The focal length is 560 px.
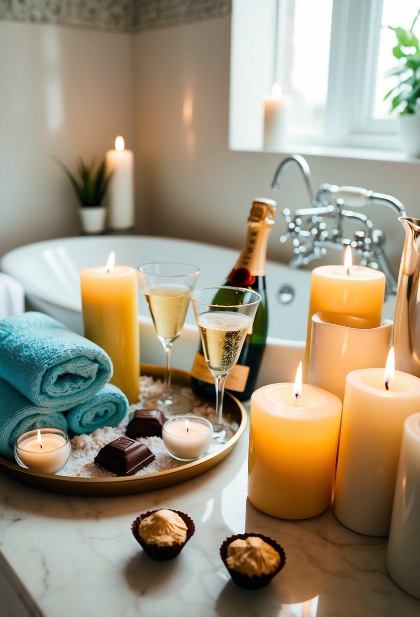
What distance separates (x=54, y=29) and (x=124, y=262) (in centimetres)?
82

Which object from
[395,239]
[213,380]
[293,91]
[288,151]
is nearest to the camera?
[213,380]

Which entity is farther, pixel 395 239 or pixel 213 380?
pixel 395 239

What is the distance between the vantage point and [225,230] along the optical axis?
191cm

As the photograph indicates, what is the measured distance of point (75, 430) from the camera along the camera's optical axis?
75cm

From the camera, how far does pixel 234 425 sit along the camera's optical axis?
0.81 meters

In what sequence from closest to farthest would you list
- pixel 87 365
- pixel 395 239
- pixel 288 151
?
pixel 87 365 < pixel 395 239 < pixel 288 151

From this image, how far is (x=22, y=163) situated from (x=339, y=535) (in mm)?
1743

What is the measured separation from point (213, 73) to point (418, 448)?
160cm

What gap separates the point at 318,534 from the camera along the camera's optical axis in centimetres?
59

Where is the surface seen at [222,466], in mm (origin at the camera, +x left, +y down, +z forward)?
(-16, 202, 718)

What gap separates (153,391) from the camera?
0.92m

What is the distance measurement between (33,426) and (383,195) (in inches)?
34.2

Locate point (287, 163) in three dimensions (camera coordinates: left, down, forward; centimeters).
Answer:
(-19, -36, 139)

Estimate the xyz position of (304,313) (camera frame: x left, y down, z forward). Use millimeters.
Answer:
(-270, 15, 1597)

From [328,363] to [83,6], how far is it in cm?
181

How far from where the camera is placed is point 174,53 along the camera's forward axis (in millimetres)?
1963

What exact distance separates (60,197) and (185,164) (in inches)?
18.9

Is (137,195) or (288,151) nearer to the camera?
(288,151)

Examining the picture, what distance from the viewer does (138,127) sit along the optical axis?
2219 millimetres

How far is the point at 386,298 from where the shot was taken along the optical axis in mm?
1325

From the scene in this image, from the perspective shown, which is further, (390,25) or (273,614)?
(390,25)

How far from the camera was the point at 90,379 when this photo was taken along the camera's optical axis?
0.74 meters
